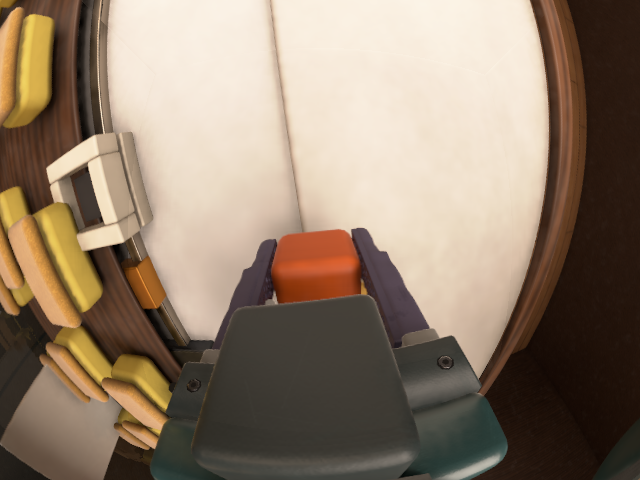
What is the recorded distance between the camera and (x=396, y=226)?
225mm

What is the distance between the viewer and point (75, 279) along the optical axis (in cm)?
15.7

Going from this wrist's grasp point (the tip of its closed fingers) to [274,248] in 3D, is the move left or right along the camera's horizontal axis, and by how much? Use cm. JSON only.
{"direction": "left", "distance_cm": 2.6}

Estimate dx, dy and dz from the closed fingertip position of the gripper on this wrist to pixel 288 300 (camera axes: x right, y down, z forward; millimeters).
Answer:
(-14, 30, -38)

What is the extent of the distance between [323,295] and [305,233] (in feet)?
0.15

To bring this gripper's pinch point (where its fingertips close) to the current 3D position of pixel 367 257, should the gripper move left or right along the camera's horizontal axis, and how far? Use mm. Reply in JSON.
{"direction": "right", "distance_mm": 28}

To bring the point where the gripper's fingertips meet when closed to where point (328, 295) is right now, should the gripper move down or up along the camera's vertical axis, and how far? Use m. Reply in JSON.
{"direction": "down", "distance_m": 0.027}

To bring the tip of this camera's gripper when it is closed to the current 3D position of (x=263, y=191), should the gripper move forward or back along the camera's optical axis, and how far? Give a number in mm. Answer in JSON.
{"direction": "forward", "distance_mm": 52}

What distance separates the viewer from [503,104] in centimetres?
17.2

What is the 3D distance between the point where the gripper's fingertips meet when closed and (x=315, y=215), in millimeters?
54

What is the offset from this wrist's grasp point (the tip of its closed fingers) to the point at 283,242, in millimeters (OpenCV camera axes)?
(-19, -2, -18)

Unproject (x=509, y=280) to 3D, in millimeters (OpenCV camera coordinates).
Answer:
(264, 56, 266)

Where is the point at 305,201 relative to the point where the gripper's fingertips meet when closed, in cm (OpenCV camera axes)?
(-0.9, -3.7, 4.2)

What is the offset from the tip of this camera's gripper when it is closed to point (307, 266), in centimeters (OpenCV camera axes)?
(-0.3, 1.1, -4.3)

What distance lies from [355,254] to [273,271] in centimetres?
4.5

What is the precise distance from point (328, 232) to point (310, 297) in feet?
0.15

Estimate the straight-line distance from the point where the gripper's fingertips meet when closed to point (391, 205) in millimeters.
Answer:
90

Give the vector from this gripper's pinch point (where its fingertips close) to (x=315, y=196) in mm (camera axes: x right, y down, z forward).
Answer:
(0, -41, 41)

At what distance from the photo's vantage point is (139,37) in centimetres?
13.9

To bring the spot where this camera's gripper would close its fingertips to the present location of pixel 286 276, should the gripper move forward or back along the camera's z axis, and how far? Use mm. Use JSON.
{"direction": "back", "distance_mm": 44}
